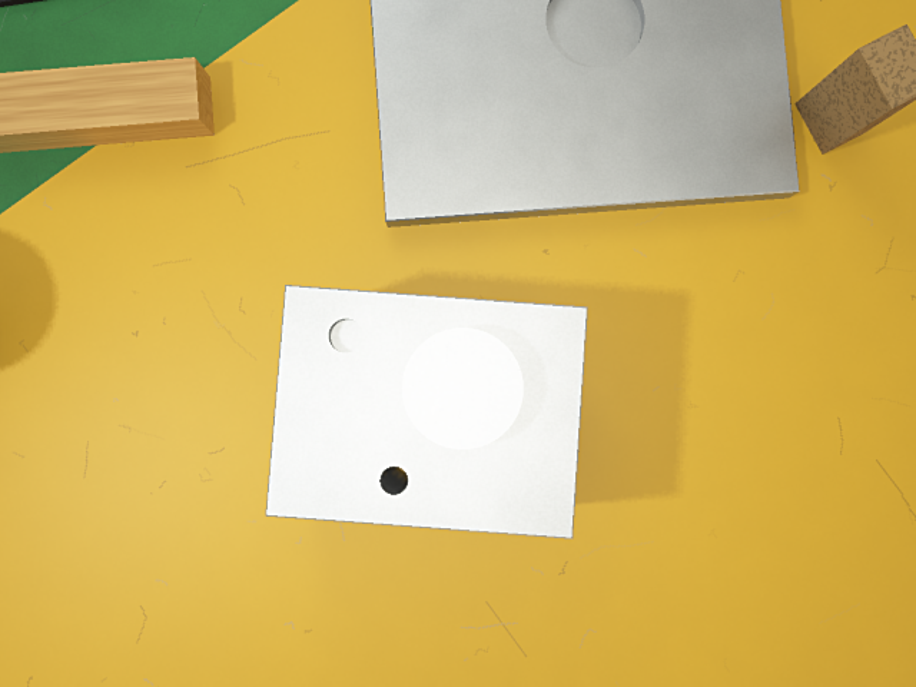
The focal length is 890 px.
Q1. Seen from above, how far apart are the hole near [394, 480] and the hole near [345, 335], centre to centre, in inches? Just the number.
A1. 1.6

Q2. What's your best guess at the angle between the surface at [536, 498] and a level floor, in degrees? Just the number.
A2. 0

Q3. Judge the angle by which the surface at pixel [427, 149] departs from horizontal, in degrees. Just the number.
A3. 0

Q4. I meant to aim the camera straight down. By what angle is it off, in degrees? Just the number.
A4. 3

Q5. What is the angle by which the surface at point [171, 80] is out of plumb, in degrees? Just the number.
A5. 90

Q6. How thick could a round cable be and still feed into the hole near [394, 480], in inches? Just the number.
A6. 0.3

